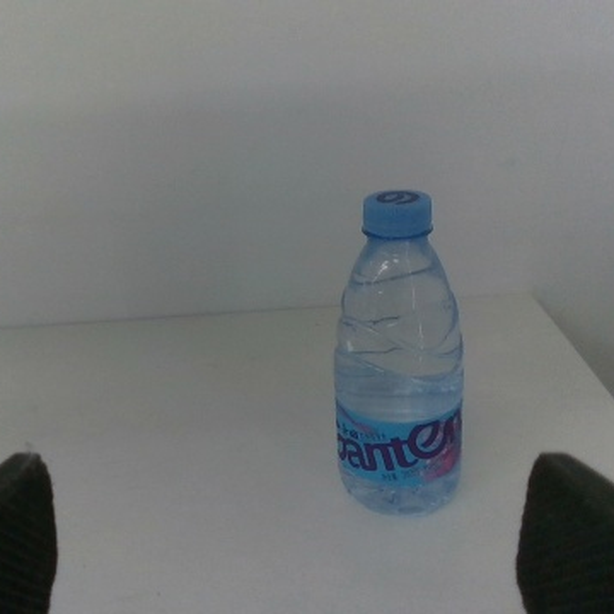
width (the bottle near (401, 341)) - 2.4 inches.
the bottle near (401, 341) tip-to-tip length - 6.6 inches.
the bottle near (401, 341) z distance from camera - 14.5 inches.
